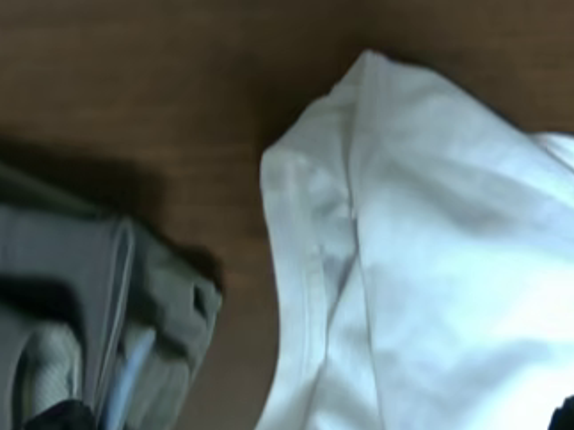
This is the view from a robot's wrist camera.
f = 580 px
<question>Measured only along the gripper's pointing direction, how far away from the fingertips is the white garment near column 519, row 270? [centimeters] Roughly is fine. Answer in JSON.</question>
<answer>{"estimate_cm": 15}</answer>
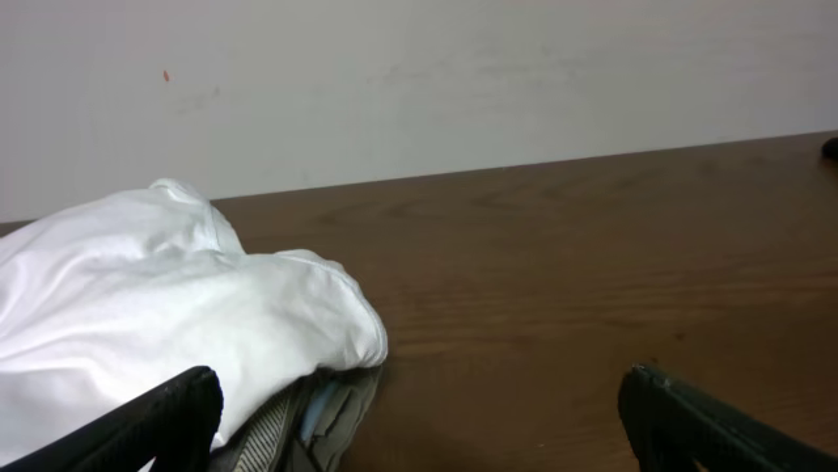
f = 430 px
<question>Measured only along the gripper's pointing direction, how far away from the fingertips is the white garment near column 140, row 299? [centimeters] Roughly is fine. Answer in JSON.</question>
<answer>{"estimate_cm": 11}</answer>
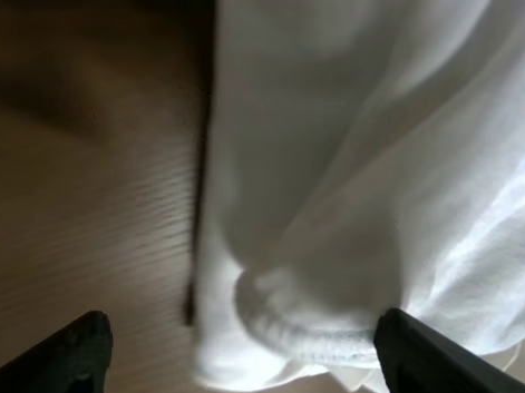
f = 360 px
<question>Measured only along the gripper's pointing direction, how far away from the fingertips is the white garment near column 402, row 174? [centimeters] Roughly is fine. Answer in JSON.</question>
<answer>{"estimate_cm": 3}</answer>
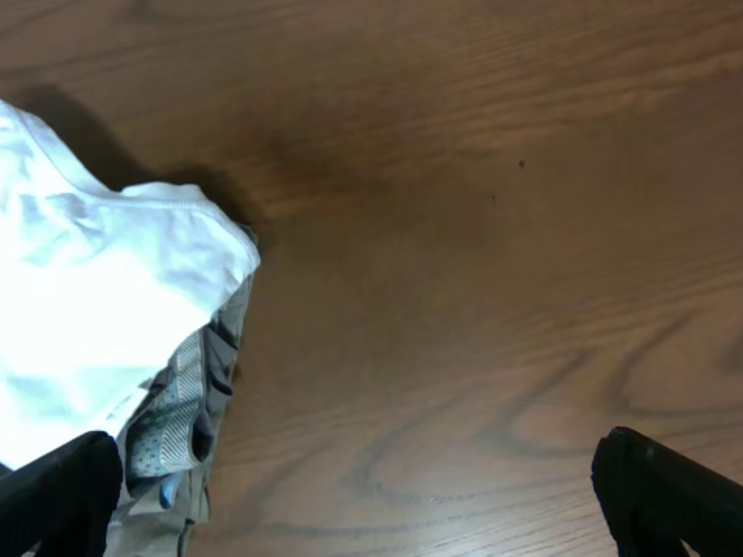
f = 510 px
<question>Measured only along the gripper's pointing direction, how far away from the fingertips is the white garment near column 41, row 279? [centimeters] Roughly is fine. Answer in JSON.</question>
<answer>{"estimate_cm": 21}</answer>
